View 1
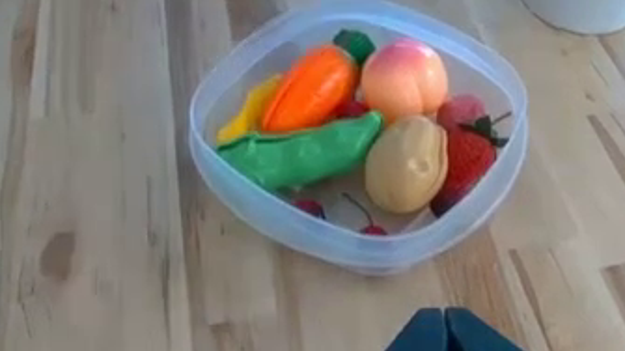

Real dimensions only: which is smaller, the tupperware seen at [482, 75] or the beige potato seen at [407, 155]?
the beige potato
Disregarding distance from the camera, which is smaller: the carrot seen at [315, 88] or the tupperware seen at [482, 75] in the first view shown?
the carrot
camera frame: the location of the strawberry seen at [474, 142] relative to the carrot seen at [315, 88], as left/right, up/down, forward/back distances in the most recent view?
right by 9.2 cm; down by 3.2 cm; back by 0.2 cm
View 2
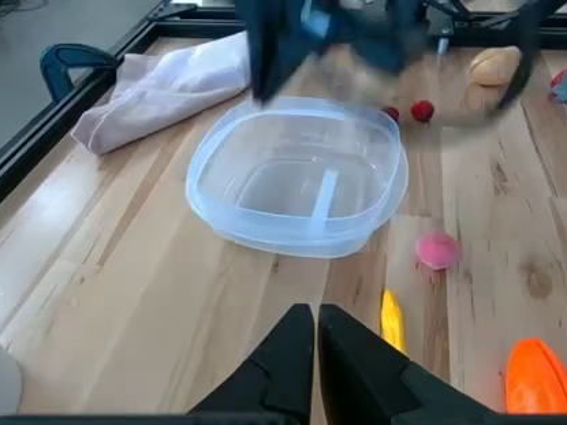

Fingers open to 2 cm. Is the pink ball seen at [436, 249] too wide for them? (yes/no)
yes
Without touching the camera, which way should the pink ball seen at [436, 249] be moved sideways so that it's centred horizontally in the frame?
left
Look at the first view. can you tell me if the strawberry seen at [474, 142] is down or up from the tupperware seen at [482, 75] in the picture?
down
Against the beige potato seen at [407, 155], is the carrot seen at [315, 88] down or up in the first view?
up
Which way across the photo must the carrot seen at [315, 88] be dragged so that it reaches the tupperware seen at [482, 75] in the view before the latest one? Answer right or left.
right
